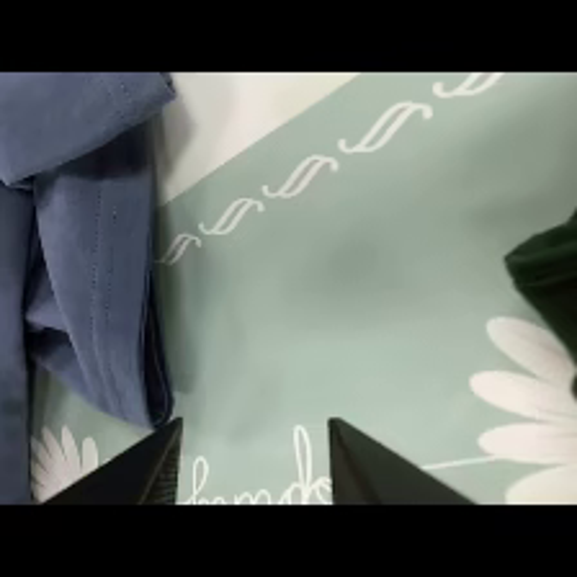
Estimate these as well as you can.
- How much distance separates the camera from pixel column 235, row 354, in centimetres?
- 26.0 cm or so.
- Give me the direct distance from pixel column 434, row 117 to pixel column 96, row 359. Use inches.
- The distance is about 7.4 in.
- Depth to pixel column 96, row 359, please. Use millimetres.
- 288 mm from the camera.
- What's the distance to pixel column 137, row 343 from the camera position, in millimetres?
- 275 mm from the camera.
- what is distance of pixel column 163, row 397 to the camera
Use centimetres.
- Its depth is about 29.3 cm.
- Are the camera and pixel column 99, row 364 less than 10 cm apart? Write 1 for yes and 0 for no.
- 0
